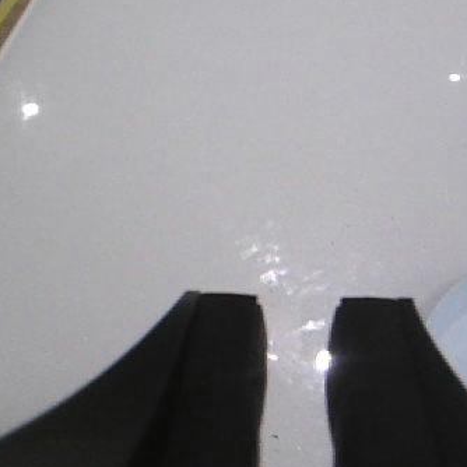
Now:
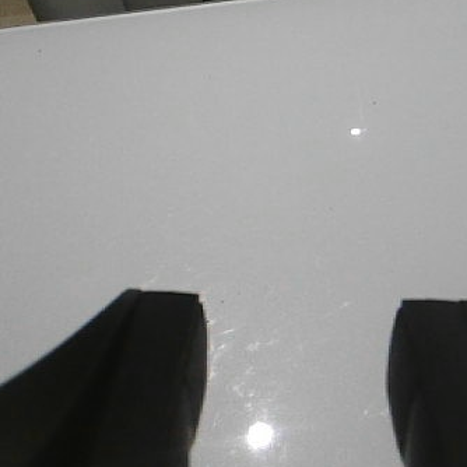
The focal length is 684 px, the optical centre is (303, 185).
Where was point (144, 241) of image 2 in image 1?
[264, 163]
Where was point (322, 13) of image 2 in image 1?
out of view
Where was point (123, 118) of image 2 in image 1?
[248, 38]
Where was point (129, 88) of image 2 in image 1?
[254, 8]
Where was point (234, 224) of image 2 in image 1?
[354, 156]
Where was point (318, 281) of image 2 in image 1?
[438, 223]
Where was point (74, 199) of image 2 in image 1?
[197, 115]
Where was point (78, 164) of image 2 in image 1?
[202, 80]
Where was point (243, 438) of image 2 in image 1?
hidden
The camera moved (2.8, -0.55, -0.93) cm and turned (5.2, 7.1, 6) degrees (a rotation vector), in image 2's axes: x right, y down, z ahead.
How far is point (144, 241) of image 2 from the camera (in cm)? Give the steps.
Same point in image 1: (264, 163)
Lens distortion: small
With the camera's turn undone = (264, 163) rotated by (-5.2, -7.1, -6) degrees = (179, 234)
Shift in x = 179 − 144 = 35 px
Pixels from centre = 179 − 303 = -124 px
Depth = (focal length × move right − pixels from centre × move ahead) ÷ shift = (684 × 2.8 − (-124) × (-0.93)) ÷ 35 = (1915.2 − 115.32) ÷ 35 = 1799.88 ÷ 35 = 51.4 cm
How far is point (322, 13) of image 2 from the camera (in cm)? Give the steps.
Same point in image 1: out of view, so can't triangulate
Depth by eye ≈ 77.8 cm
